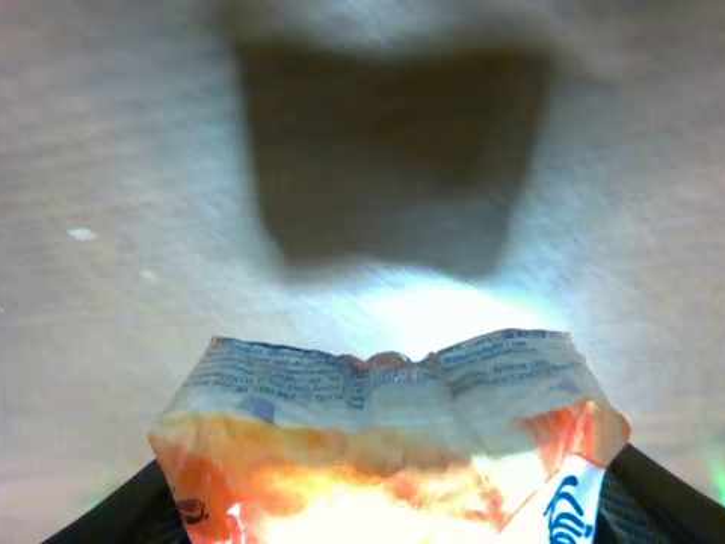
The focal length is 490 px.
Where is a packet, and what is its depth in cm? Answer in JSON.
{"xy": [322, 446], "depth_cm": 6.3}
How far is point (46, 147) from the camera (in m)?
0.09
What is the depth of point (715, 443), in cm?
18.1
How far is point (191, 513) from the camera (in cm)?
6.7
